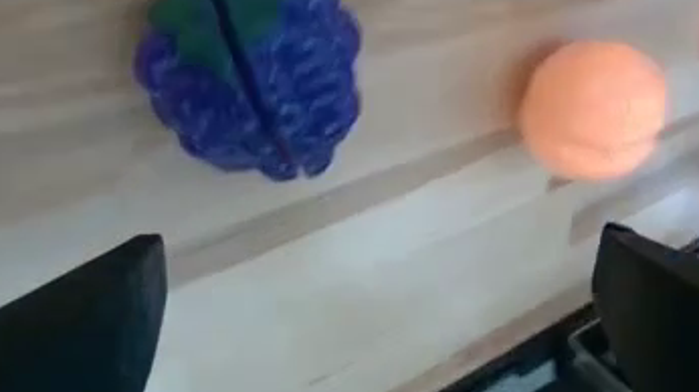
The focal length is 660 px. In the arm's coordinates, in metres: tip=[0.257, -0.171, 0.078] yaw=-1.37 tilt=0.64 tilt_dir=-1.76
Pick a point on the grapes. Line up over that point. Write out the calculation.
Grapes: at (251, 65)
Where the gripper would land: (251, 148)
Offset right in the image ≈ 0.002 m
Offset up in the image ≈ 0.018 m
Image right, in the arm's axes = (cos(yaw), sin(yaw)) = (cos(-1.37), sin(-1.37)) = (0.199, -0.980)
Image up, in the arm's axes = (-sin(yaw), cos(yaw)) = (0.980, 0.199)
Move = offset right × image right + offset up × image up = 0.002 × (0.199, -0.980) + 0.018 × (0.980, 0.199) = (0.018, 0.002) m
New position = tip + move = (0.257, -0.171) + (0.018, 0.002) = (0.275, -0.169) m
Length of the move = √(0.018² + 0.002²) = 0.018 m
Lined up before the move (within 0.02 m)? 0.018 < 0.02, so yes
